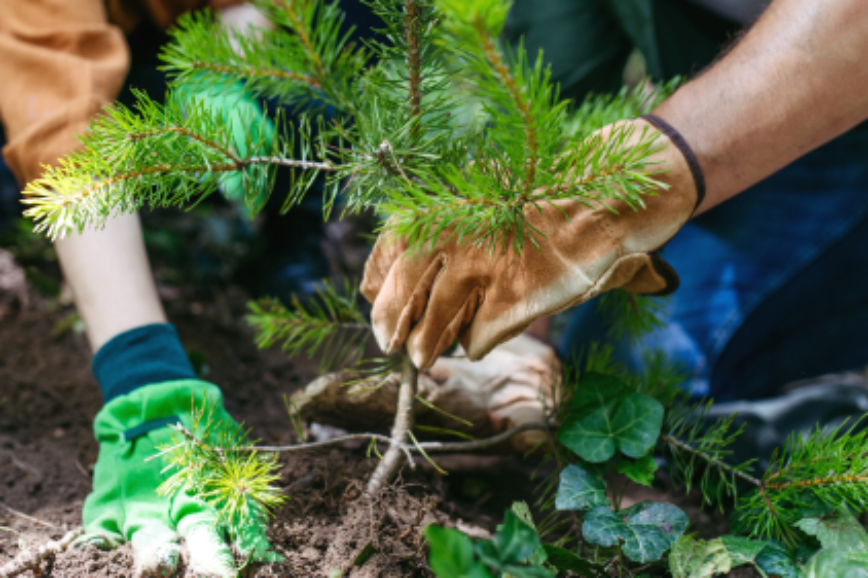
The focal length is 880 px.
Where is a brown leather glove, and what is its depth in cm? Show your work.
Position in the image: (529, 272)
Edge pixels: (373, 330), (702, 194)
Size in pixels = √((702 - 373)² + (330 - 194)²) = 356 px
Actual size ≈ 19.5 cm
Distance from the camera = focal length × actual size / size in pixels = 880 × 19.5 / 356 = 48.2 cm
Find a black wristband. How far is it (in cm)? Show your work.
Position in the image: (683, 153)
Edge pixels: (648, 114), (706, 196)
Size in pixels = √((706 - 648)² + (196 - 114)²) = 100 px
Actual size ≈ 5.5 cm
Distance from the camera = focal length × actual size / size in pixels = 880 × 5.5 / 100 = 48.4 cm
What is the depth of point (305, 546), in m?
0.507
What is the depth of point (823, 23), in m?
0.509
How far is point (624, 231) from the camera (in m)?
0.479
